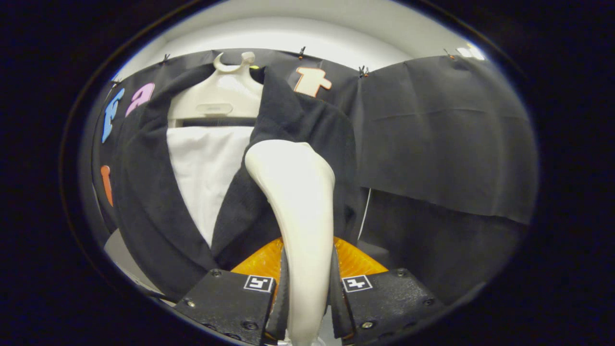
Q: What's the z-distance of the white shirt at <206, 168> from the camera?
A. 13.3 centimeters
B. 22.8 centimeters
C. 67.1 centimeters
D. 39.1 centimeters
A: A
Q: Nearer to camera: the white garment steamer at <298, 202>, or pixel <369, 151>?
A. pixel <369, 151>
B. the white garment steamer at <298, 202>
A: B
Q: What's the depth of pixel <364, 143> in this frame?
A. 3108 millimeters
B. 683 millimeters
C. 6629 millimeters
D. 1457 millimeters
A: B
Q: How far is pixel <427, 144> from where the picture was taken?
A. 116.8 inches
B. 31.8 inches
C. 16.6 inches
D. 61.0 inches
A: C
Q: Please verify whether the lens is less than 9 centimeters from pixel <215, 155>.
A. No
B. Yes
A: A
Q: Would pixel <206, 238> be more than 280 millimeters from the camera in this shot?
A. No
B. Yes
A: A
